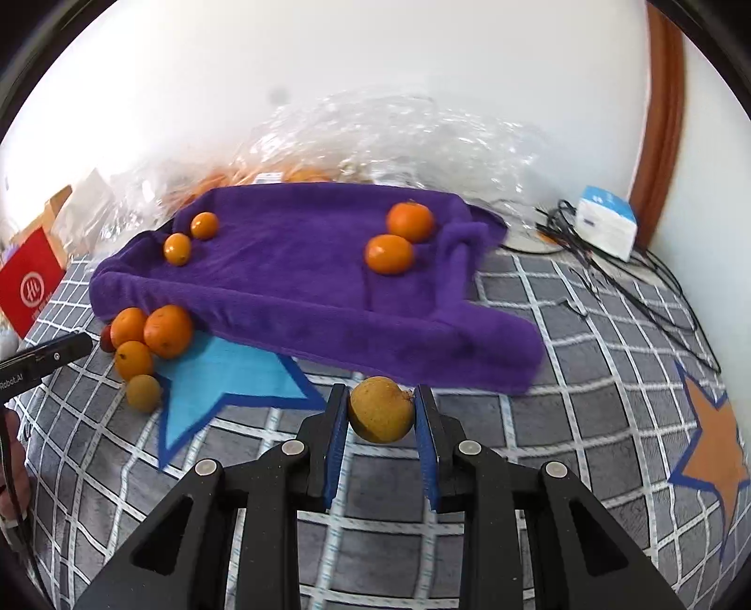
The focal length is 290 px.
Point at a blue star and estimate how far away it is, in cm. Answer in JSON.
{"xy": [217, 373], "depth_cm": 16.3}
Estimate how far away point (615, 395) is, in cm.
13.4
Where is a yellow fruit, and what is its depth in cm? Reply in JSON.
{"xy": [381, 411], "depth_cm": 10.4}
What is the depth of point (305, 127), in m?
0.35
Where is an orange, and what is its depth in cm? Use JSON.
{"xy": [389, 255], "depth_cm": 21.3}
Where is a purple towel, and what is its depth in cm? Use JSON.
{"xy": [282, 280], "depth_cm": 22.1}
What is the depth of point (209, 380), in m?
0.16
